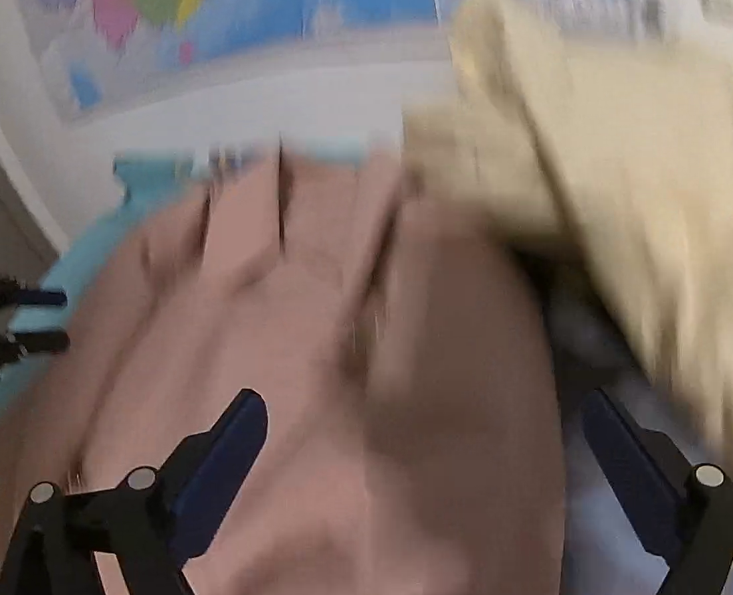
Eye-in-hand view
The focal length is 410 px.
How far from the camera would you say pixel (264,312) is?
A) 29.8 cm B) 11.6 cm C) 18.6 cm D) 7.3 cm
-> A
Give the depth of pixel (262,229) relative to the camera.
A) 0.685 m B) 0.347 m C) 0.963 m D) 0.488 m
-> B
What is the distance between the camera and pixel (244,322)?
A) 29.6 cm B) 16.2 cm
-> A
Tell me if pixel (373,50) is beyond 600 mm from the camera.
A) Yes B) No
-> B
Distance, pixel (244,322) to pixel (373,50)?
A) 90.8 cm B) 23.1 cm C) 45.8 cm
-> B
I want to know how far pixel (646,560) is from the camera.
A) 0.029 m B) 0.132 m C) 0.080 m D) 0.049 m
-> B
